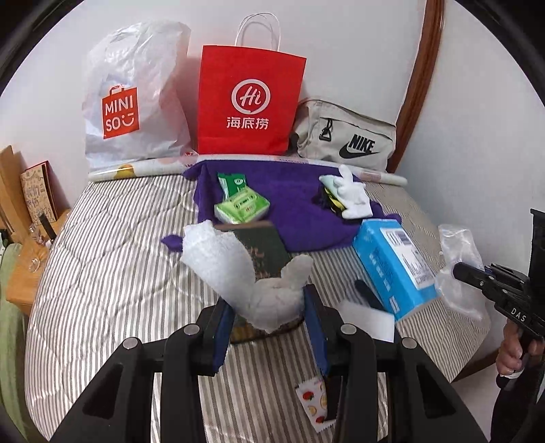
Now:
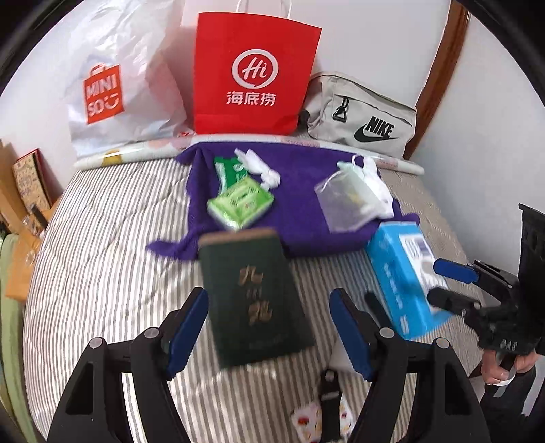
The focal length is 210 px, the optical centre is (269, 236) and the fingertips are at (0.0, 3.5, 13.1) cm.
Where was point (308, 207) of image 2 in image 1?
[301, 211]
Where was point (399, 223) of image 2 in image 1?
[380, 219]
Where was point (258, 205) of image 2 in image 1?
[257, 208]
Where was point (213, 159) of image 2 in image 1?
[216, 175]
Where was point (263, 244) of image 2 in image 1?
[264, 233]
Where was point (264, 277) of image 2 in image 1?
[265, 264]
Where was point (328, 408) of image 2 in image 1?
[330, 381]
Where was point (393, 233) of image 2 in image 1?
[375, 227]
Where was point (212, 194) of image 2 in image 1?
[217, 201]
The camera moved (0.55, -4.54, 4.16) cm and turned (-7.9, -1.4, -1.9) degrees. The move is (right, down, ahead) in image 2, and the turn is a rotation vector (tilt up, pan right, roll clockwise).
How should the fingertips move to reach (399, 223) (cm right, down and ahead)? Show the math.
Same point in image 1: (380, 219)
Lens distortion: large, but it has little effect on this depth
With the camera's turn undone = (380, 219) rotated by (7.9, 1.4, 1.9) degrees = (390, 193)
Parallax in y = 193 - 223 = -30 px
Pixels from centre = 193 - 236 = -43 px
Depth = (focal length × move down - pixels from centre × move ahead) / parallax = (210 × (-4.54) - (-43) × 4.16) / (-30) = (-953.4 - (-178.88)) / (-30) = -774.52 / (-30) = 25.8 cm
Right of the camera ≈ 18.6 cm
Down from the camera ≈ -1.9 cm
Offset = (right, down, depth) - fingertips = (18.6, -1.9, 25.8) - (0.0, 3.5, 13.1) = (18.6, -5.4, 12.7) cm
Is that point where the fingertips would close? no
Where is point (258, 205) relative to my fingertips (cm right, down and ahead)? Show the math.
Same point in image 1: (257, 208)
Lens distortion: small
With the camera's turn undone = (257, 208) rotated by (7.9, 1.4, 1.9) degrees = (263, 178)
Parallax in y = 178 - 205 = -27 px
Pixels from centre = 178 - 236 = -58 px
Depth = (focal length × move down - pixels from centre × move ahead) / parallax = (210 × (-4.54) - (-58) × 4.16) / (-27) = (-953.4 - (-241.28)) / (-27) = -712.12 / (-27) = 26.4 cm
Right of the camera = (x - centre x) × depth / focal length = (258 - 269) × 26.4 / 210 = -1.4 cm
Down from the camera = (y - centre y) × depth / focal length = (205 - 236) × 26.4 / 210 = -3.9 cm
Offset = (right, down, depth) - fingertips = (-1.4, -3.9, 26.4) - (0.0, 3.5, 13.1) = (-1.4, -7.4, 13.3) cm
Is that point where the fingertips would close? no
